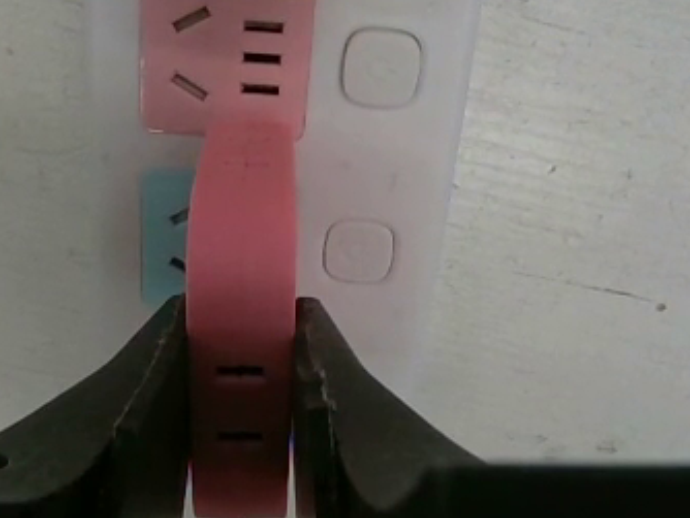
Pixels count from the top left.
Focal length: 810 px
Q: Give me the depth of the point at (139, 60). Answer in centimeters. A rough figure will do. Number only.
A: 16
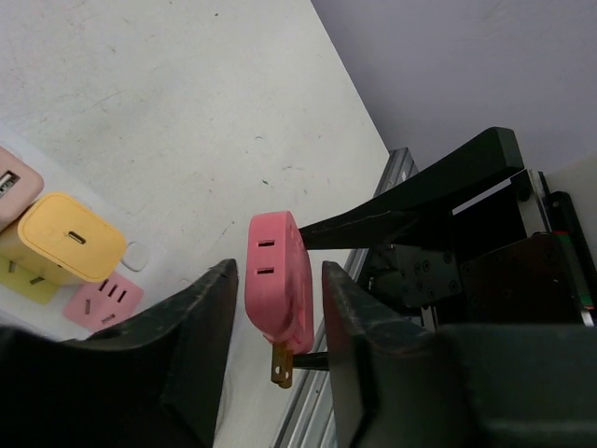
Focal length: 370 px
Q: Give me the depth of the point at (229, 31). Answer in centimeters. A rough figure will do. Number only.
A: 36
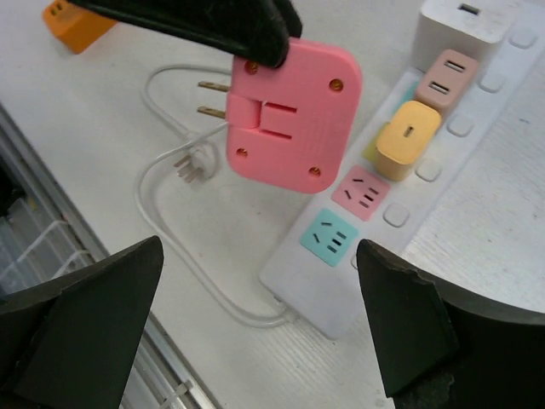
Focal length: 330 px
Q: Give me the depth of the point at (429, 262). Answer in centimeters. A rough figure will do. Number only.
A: 26
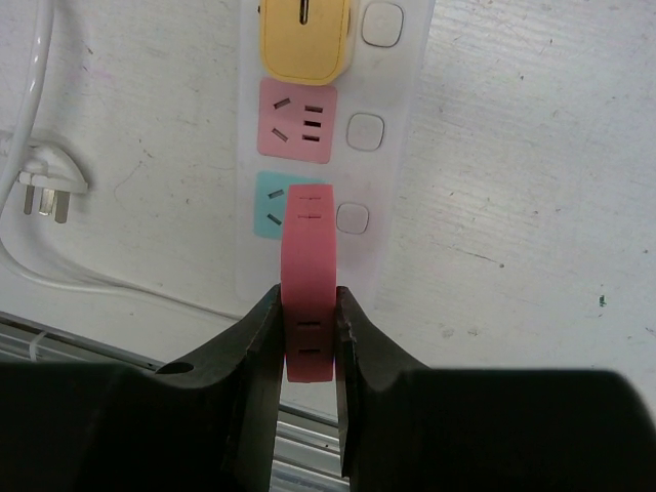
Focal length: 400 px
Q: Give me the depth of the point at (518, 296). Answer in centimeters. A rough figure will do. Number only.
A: 23
